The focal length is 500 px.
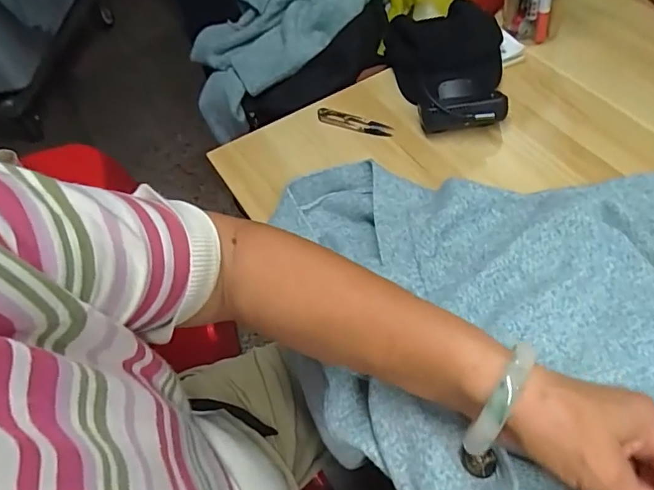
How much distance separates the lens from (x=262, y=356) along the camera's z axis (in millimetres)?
639

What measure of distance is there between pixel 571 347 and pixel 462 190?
0.180 m

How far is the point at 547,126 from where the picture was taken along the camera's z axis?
58.5 cm

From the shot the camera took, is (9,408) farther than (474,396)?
No

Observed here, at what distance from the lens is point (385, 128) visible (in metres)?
0.616

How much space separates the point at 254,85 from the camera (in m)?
0.905

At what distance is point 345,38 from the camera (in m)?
0.873

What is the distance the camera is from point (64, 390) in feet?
0.791

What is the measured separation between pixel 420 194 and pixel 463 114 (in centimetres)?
13.0

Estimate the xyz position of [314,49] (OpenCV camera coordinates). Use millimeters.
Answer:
(-17, -348, 896)

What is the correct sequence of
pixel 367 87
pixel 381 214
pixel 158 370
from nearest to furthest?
1. pixel 158 370
2. pixel 381 214
3. pixel 367 87

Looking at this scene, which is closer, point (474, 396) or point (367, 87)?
point (474, 396)

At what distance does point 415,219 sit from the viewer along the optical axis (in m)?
0.465

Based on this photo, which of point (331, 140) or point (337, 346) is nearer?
point (337, 346)

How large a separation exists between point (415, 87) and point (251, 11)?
444 millimetres

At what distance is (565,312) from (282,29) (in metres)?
0.718

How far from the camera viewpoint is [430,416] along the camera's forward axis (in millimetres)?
324

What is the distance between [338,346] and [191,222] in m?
0.123

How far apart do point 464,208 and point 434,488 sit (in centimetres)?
24.9

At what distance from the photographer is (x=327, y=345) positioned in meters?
0.317

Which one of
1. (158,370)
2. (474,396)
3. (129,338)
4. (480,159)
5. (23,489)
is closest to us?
(23,489)

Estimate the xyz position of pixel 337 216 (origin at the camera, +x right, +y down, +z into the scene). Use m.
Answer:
(0.014, -0.031, 0.539)

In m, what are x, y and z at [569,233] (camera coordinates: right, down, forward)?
(0.210, -0.010, 0.403)
